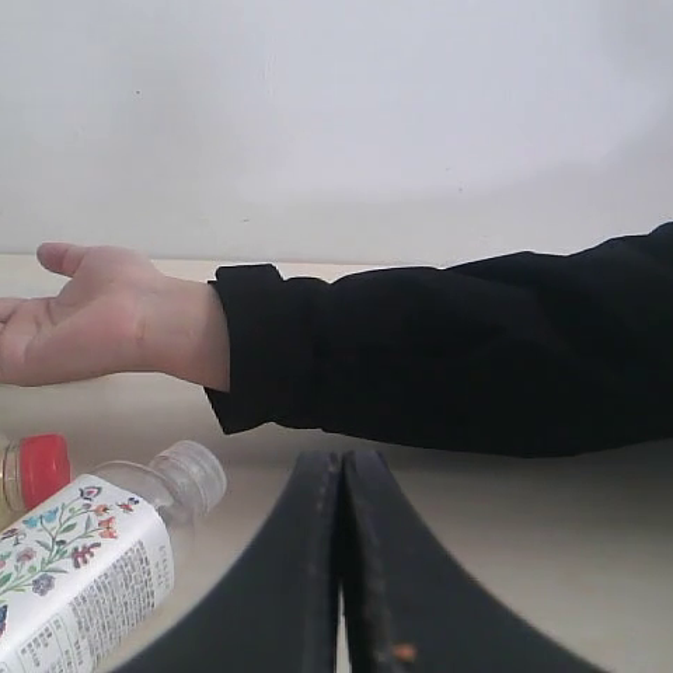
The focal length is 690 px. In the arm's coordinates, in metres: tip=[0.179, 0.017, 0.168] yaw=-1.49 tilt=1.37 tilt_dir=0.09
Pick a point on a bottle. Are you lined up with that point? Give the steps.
Bottle: pixel (51, 595)
Where the gripper would land, going straight down: below the picture
Offset right in the picture ≈ -0.099 m
Offset up in the picture ≈ 0.075 m
Picture right, in the arm's axes = (cos(yaw), sin(yaw)) = (cos(-1.49), sin(-1.49)) = (0.081, -0.997)
Picture up, in the arm's axes = (-sin(yaw), cos(yaw)) = (0.997, 0.081)
Move = offset right × picture right + offset up × picture up = -0.099 × (0.081, -0.997) + 0.075 × (0.997, 0.081) = (0.067, 0.105) m
Goal = tip + move = (0.179, 0.017) + (0.067, 0.105) = (0.246, 0.122) m
Length of the move = √(0.067² + 0.105²) = 0.125 m
Lined up (within 0.02 m)? 0.125 ≥ 0.02, so no
